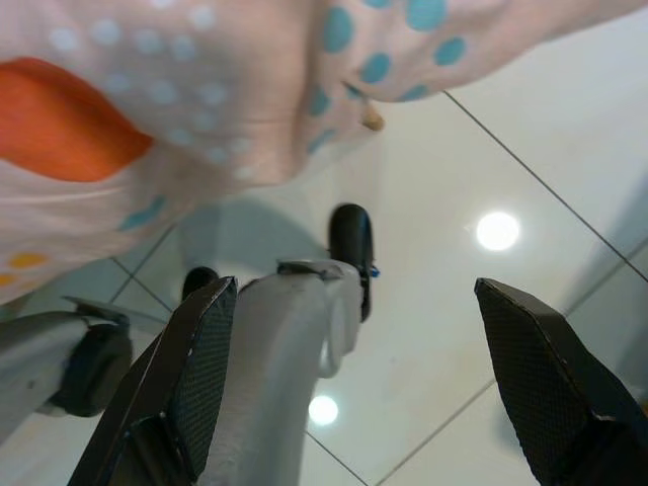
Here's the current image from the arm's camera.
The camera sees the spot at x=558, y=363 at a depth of 76 millimetres.
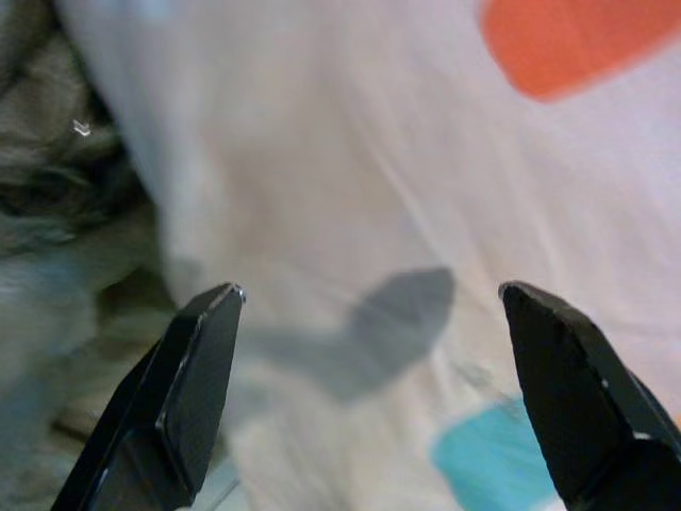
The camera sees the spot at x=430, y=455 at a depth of 147 millimetres.
